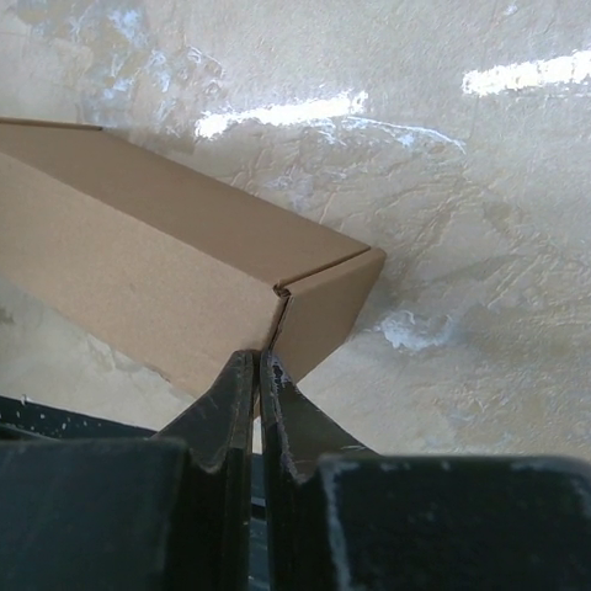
Range to the box at 182,270?
15.2 centimetres
I need to line up with the box at 182,270. How far sideways?
left 2.3 centimetres
